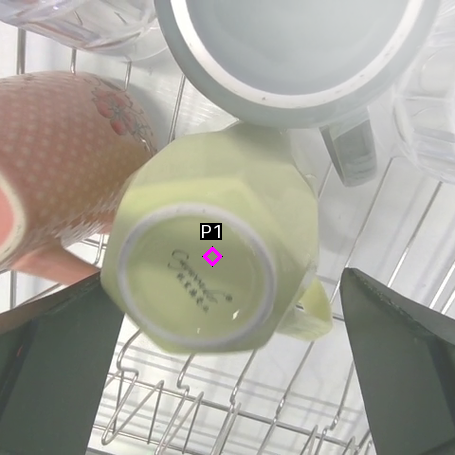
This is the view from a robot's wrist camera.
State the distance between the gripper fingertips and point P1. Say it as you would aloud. forty-seven millimetres
